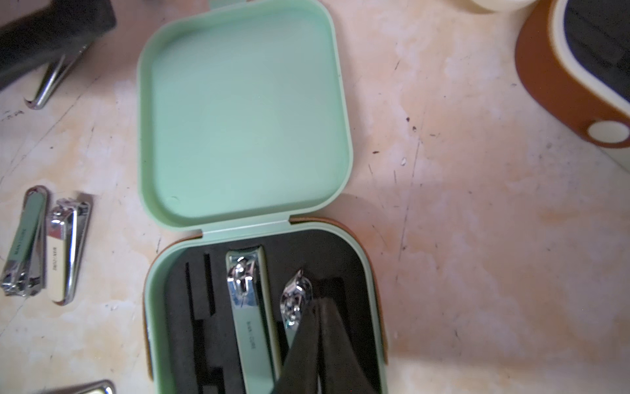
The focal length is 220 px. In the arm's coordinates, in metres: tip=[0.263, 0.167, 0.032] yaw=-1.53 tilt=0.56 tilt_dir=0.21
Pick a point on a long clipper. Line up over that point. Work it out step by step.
Long clipper: pixel (250, 307)
Going straight down, the gripper lands at: (320, 300)
Offset right in the picture ≈ -0.034 m
Offset up in the picture ≈ -0.001 m
Picture right, in the arm's axes = (cos(yaw), sin(yaw)) = (cos(-1.53), sin(-1.53)) = (0.041, -0.999)
Picture up, in the arm's axes = (-sin(yaw), cos(yaw)) = (0.999, 0.041)
Move = offset right · picture right + offset up · picture up = -0.034 · (0.041, -0.999) + (-0.001) · (0.999, 0.041) = (-0.002, 0.034) m
Goal = tip + move = (0.263, 0.167) + (-0.002, 0.034) = (0.261, 0.201) m
Length of the move = √((-0.002)² + 0.034²) = 0.034 m
Lined up before the move (within 0.02 m)? 0.034 ≥ 0.02, so no
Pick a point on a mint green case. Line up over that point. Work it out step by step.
Mint green case: pixel (245, 112)
Going straight down, the gripper lands at: (320, 300)
Offset right in the picture ≈ -0.043 m
Offset up in the picture ≈ 0.096 m
Picture right, in the arm's axes = (cos(yaw), sin(yaw)) = (cos(-1.53), sin(-1.53)) = (0.041, -0.999)
Picture up, in the arm's axes = (-sin(yaw), cos(yaw)) = (0.999, 0.041)
Move = offset right · picture right + offset up · picture up = -0.043 · (0.041, -0.999) + 0.096 · (0.999, 0.041) = (0.094, 0.047) m
Goal = tip + move = (0.263, 0.167) + (0.094, 0.047) = (0.357, 0.214) m
Length of the move = √(0.094² + 0.047²) = 0.105 m
Lined up before the move (within 0.02 m)? 0.105 ≥ 0.02, so no
